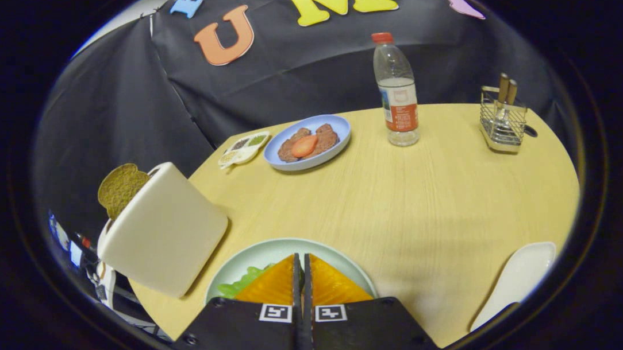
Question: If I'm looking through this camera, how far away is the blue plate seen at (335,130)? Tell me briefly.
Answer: It's about 43.3 centimetres away.

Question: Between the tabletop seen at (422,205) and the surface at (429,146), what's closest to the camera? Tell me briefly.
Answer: Closer: the tabletop seen at (422,205)

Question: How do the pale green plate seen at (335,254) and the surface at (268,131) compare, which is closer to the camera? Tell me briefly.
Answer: The pale green plate seen at (335,254) is closest.

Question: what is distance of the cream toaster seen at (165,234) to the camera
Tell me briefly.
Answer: Roughly 18.2 centimetres from the viewpoint.

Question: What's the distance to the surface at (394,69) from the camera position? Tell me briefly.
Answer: Roughly 22.1 centimetres.

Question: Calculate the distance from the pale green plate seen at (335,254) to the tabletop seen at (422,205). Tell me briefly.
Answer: Around 13.7 centimetres, point to point.

